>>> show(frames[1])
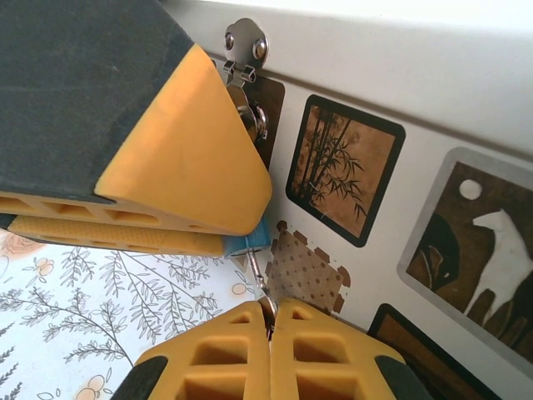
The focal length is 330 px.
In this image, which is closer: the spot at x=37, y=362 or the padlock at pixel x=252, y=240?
The padlock at pixel x=252, y=240
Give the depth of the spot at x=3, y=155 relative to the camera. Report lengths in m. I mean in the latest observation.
0.049 m
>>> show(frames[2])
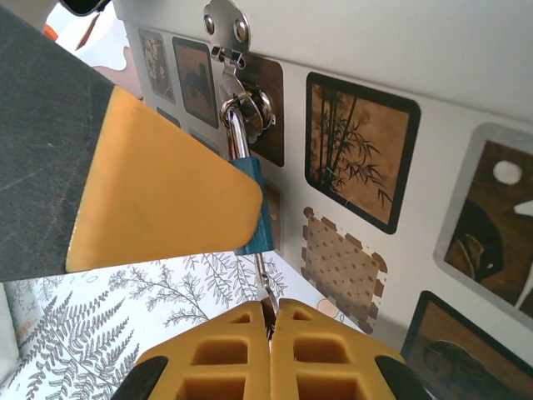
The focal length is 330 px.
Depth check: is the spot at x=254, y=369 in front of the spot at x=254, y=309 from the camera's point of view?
Yes
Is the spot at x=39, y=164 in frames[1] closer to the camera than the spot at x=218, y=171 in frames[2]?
Yes
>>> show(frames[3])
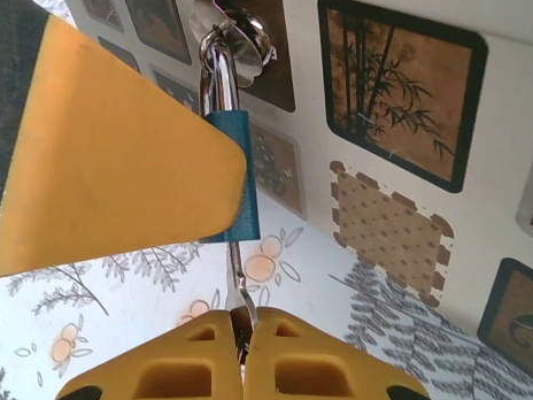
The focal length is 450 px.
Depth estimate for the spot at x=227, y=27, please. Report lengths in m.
0.092 m
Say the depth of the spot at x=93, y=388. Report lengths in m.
0.064 m
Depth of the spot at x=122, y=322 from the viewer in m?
0.193 m
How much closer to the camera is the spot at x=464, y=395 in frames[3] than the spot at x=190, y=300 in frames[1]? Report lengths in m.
0.057 m
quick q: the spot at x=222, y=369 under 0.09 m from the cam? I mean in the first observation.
Yes
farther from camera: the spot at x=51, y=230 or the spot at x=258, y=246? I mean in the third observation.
The spot at x=258, y=246
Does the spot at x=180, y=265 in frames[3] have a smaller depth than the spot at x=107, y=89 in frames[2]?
No
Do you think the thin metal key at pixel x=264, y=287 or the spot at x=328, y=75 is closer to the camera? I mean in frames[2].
The spot at x=328, y=75
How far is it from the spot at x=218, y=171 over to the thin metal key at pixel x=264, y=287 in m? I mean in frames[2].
0.039 m
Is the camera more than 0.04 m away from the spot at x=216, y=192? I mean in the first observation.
Yes
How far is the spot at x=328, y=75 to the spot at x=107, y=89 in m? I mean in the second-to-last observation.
0.042 m
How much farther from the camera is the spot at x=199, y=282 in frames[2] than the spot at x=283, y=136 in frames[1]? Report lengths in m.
0.137 m
